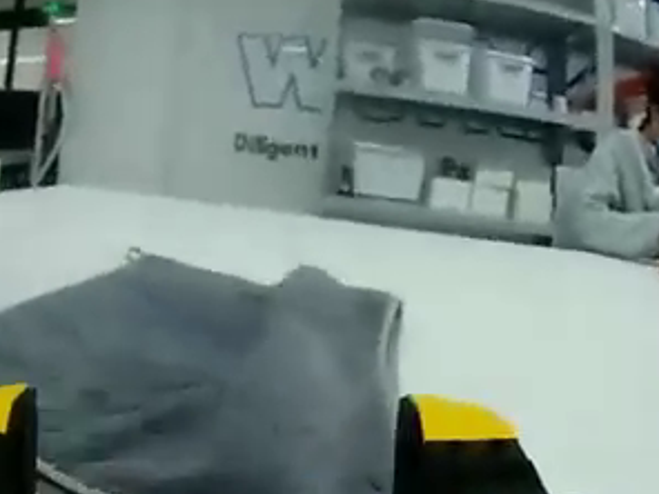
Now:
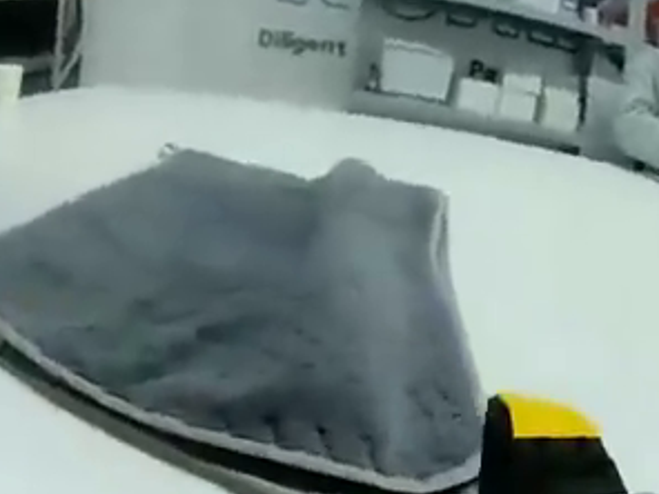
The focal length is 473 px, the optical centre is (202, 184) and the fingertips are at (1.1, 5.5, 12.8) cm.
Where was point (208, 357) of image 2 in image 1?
[151, 445]
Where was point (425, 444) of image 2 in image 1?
out of view
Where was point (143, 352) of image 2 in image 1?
[91, 438]
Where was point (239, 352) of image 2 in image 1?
[180, 441]
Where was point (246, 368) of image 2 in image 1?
[184, 455]
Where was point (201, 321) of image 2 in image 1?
[148, 413]
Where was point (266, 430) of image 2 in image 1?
out of view
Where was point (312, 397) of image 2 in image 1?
[244, 483]
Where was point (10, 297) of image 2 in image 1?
out of view
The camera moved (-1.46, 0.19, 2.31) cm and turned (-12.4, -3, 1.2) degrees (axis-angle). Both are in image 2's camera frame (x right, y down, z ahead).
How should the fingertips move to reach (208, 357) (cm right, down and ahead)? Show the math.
Match in image 1: (151, 445)
Lens distortion: too large to triangulate
Estimated depth ~ 20.9 cm
Right of the camera ~ 0.3 cm
Down from the camera ~ 8.0 cm
From the fingertips = (right, down, depth) - fingertips = (0.3, 8.0, 20.9) - (1.1, 5.5, 12.8) = (-0.8, 2.5, 8.1) cm
Between the fingers? no
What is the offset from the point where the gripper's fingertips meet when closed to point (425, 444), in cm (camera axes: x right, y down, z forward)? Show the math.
Match in image 1: out of view, so can't triangulate
Estimated depth ~ 14.9 cm
Right of the camera ~ 8.7 cm
Down from the camera ~ 10.2 cm
From the fingertips = (right, down, depth) - fingertips = (8.7, 10.2, 14.9) - (1.1, 5.5, 12.8) = (7.6, 4.7, 2.1) cm
Between the fingers? no
